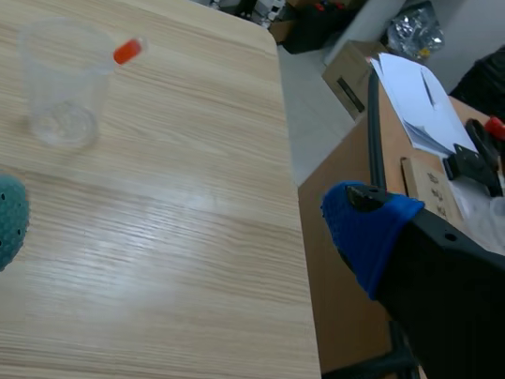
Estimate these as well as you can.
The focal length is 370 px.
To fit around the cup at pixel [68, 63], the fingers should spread 6.7 centimetres.
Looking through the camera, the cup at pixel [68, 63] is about 32.3 centimetres away.
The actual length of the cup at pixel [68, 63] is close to 11.1 centimetres.
